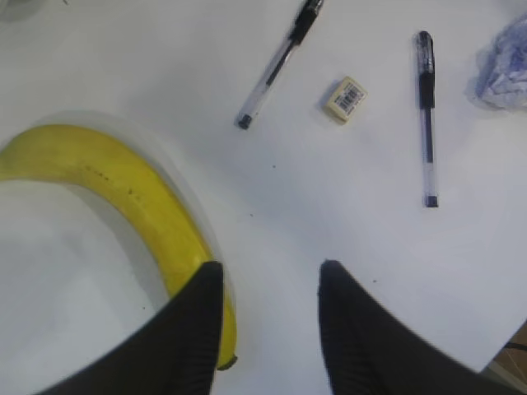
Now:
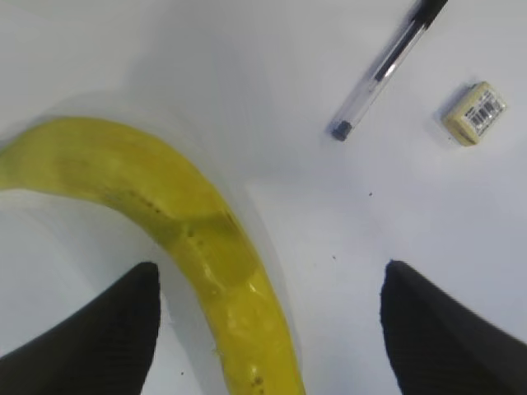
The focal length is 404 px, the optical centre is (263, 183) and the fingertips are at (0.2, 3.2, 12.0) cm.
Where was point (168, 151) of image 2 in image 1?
[113, 141]
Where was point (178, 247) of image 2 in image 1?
[123, 202]
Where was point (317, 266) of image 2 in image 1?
[236, 221]
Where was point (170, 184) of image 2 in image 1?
[114, 161]
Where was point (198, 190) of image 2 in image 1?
[135, 164]
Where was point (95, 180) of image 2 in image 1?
[64, 163]
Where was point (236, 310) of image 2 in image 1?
[169, 240]
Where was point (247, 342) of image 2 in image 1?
[179, 263]
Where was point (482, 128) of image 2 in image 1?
[349, 110]
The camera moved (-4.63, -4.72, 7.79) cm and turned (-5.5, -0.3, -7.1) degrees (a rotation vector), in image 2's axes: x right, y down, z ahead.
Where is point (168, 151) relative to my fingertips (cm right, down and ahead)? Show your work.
Same point in image 1: (113, 141)
Lens distortion: small
Without the rotation = (113, 141) rotated by (5.5, 0.3, 7.1) degrees = (122, 83)
Disparity in y = 83 - 151 = -68 px
Pixels from centre = 83 - 183 = -100 px
Depth = (focal length * move down - pixels from centre * move ahead) / disparity = (404 * (-4.72) - (-100) * 7.79) / (-68) = (-1906.88 - (-779)) / (-68) = -1127.88 / (-68) = 16.6 cm
Right of the camera = (x - centre x) * depth / focal length = (168 - 263) * 16.6 / 404 = -3.9 cm
Down from the camera = (y - centre y) * depth / focal length = (151 - 183) * 16.6 / 404 = -1.3 cm
From the fingertips = (right, down, depth) - fingertips = (-3.9, -1.3, 16.6) - (0.2, 3.2, 12.0) = (-4.1, -4.5, 4.6) cm
If I closed now, would that point be between the fingertips? no
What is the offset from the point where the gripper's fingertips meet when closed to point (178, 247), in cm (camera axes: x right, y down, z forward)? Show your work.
Same point in image 1: (123, 202)
Lens distortion: small
Without the rotation = (123, 202) rotated by (5.5, 0.3, 7.1) degrees = (126, 146)
Disparity in y = 146 - 247 = -101 px
Pixels from centre = 146 - 183 = -37 px
Depth = (focal length * move down - pixels from centre * move ahead) / disparity = (404 * (-4.72) - (-37) * 7.79) / (-101) = (-1906.88 - (-288.23)) / (-101) = -1618.65 / (-101) = 16.0 cm
Right of the camera = (x - centre x) * depth / focal length = (178 - 263) * 16.0 / 404 = -3.4 cm
Down from the camera = (y - centre y) * depth / focal length = (247 - 183) * 16.0 / 404 = 2.5 cm
From the fingertips = (right, down, depth) - fingertips = (-3.4, 2.5, 16.0) - (0.2, 3.2, 12.0) = (-3.6, -0.7, 4.0) cm
If I closed now, would that point be between the fingertips? no
